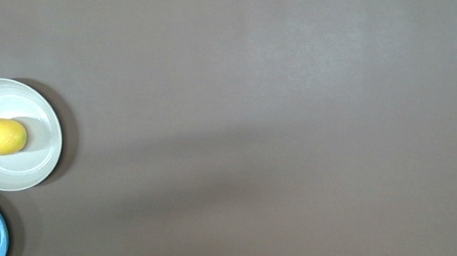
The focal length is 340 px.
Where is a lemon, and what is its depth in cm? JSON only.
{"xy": [0, 136], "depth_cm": 53.7}
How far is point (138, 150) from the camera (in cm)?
60.1
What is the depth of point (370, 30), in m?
0.568
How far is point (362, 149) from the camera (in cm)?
59.3
